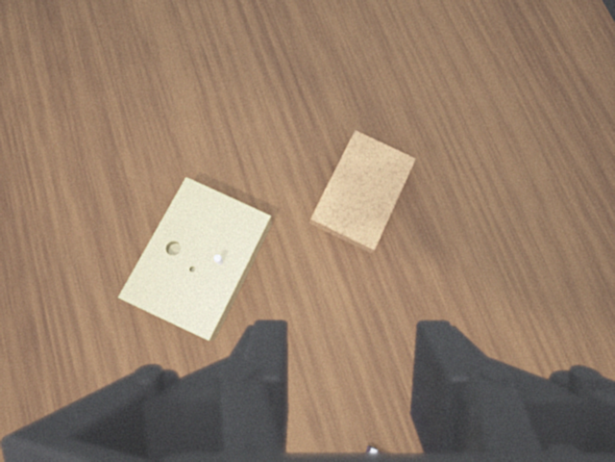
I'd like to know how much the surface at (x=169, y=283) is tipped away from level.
0°

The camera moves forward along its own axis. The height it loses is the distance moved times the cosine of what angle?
14°

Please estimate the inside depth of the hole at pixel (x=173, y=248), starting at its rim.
0.3 inches

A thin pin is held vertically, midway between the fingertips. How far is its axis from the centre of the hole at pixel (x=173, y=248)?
4.3 inches

